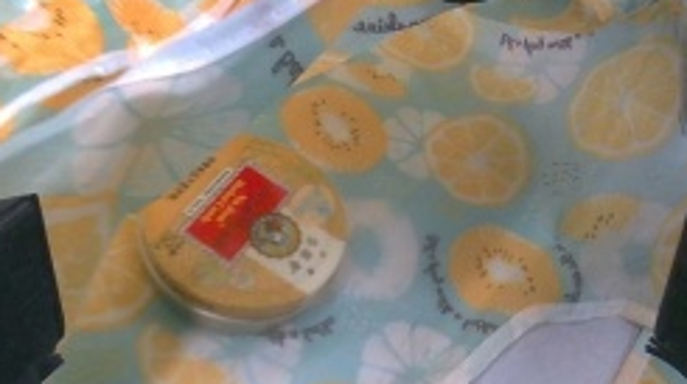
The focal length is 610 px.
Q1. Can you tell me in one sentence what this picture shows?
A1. A round, yellowish tin with a red label rests on a pale blue cloth printed with fruit slices.

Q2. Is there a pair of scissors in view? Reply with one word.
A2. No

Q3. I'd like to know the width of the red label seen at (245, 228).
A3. about 1.6cm

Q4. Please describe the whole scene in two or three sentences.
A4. A round, shallow container with a yellow-orange lid and a red label sits on a light blue fabric or sheet patterned with orange, yellow and white fruit slices. Dark gripper parts show at the left and right edges. The image is a little blurry, and some of the printed lettering is hard to read.

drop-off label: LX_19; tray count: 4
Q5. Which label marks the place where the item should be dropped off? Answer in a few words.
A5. LX_19

